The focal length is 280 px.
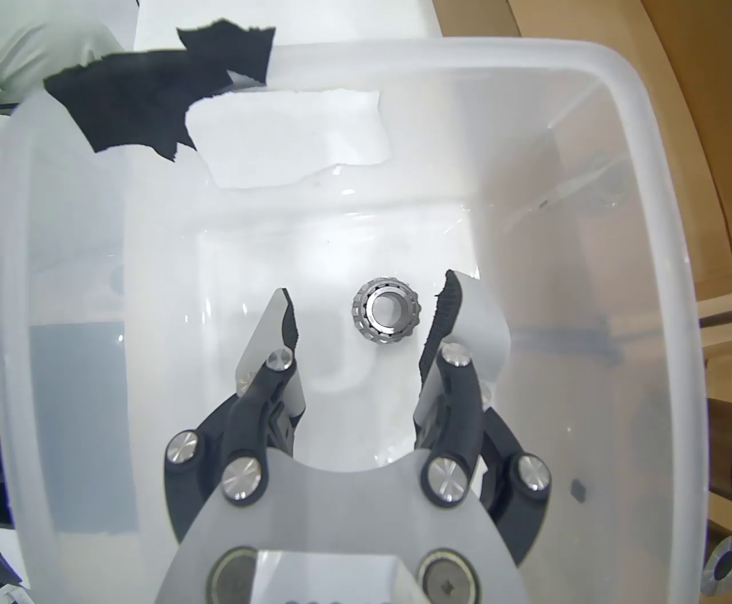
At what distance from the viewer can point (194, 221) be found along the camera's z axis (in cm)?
16.2

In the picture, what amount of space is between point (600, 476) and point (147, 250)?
0.804 ft

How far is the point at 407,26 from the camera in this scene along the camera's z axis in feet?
0.595

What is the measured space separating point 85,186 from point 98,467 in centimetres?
16.9

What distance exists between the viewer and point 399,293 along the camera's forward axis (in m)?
0.161

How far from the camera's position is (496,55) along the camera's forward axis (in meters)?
0.077

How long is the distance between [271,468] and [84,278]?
0.180 m

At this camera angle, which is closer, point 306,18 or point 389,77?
point 389,77

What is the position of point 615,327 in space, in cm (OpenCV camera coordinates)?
(8.7, 1.2, 8.8)

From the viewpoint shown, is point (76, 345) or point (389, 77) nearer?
point (389, 77)

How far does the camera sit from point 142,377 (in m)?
0.153

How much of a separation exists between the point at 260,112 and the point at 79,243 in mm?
157

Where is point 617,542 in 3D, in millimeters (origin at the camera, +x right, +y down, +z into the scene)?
(95, 92, 86)

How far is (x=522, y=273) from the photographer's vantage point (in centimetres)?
13.2

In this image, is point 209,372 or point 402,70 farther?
point 209,372

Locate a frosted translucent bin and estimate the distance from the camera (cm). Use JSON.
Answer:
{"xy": [647, 172], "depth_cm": 7.6}

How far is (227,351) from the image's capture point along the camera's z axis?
0.157 metres

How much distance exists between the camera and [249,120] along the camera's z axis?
0.293 feet
